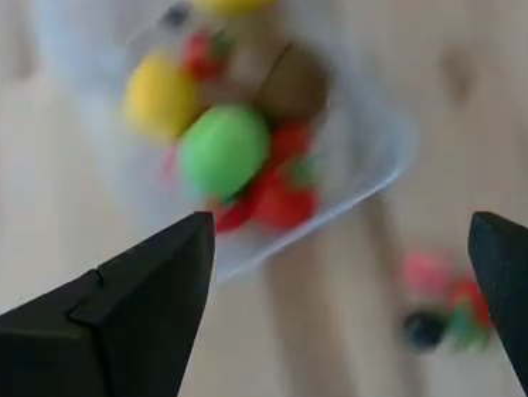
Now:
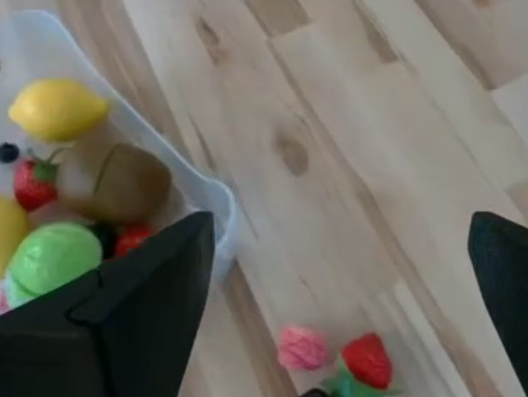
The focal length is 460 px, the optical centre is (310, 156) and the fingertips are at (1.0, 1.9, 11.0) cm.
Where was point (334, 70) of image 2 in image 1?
out of view
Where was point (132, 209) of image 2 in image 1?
[295, 108]
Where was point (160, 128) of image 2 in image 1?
[333, 18]
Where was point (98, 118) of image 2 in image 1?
out of view
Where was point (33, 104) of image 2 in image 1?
out of view
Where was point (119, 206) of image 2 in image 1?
[284, 104]
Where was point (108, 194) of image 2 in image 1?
[274, 92]
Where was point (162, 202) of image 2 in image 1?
[322, 104]
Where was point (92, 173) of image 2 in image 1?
[262, 69]
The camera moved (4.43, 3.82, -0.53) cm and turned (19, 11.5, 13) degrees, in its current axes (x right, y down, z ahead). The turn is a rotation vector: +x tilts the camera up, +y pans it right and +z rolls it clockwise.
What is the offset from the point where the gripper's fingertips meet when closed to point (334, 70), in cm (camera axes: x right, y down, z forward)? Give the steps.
In image 1: out of view, so can't triangulate
Estimated depth ≈ 35.1 cm
Right of the camera = (x - centre x) · depth / focal length = (334 - 310) · 35.1 / 460 = 1.8 cm
Down from the camera = (y - centre y) · depth / focal length = (70 - 156) · 35.1 / 460 = -6.6 cm
Offset = (right, down, depth) - fingertips = (1.8, -6.6, 35.1) - (1.0, 1.9, 11.0) = (0.8, -8.5, 24.1) cm
Between the fingers? no
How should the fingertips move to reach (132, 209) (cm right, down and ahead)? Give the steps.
In image 1: (295, 108)
Lens distortion: small
Without the rotation = (295, 108) rotated by (-19, -11.5, -13) degrees = (206, 279)
Parallax in x = 206 - 132 = 74 px
Pixels from centre = 206 - 310 = -104 px
Depth = (focal length · move right - pixels from centre · move ahead) / parallax = (460 · 4.43 - (-104) · (-0.53)) / 74 = (2037.8 - 55.12) / 74 = 1982.68 / 74 = 26.8 cm
Right of the camera = (x - centre x) · depth / focal length = (132 - 310) · 26.8 / 460 = -10.4 cm
Down from the camera = (y - centre y) · depth / focal length = (209 - 156) · 26.8 / 460 = 3.1 cm
Offset = (right, down, depth) - fingertips = (-10.4, 3.1, 26.8) - (1.0, 1.9, 11.0) = (-11.4, 1.2, 15.8) cm
Between the fingers? no
